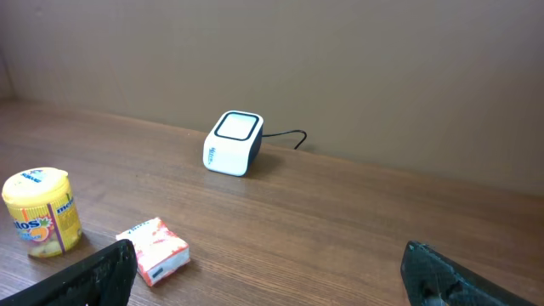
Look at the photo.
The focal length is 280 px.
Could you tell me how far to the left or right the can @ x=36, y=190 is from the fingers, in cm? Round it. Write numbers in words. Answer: left: twenty-five centimetres
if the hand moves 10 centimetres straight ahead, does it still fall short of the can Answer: yes
